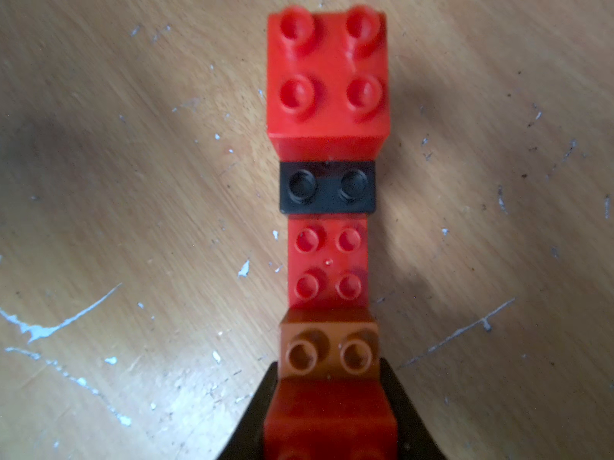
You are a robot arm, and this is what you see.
| depth to pixel (391, 225) | 121 mm |
| the longer red brick at pixel (327, 262) z-depth | 88 mm |
| Euclidean the black brick at pixel (327, 187)–the red square brick at pixel (327, 76) | 29 mm |
| farther object (the orange-brown brick at pixel (330, 350) | pixel (390, 268)) | Pixel (390, 268) |
| straight-line distance pixel (391, 225) to the orange-brown brick at pixel (330, 350) | 68 mm |
| foreground pick, pixel (196, 408) vs the black brick at pixel (327, 187) | The black brick at pixel (327, 187) |
| measured depth of pixel (420, 167) | 124 mm |
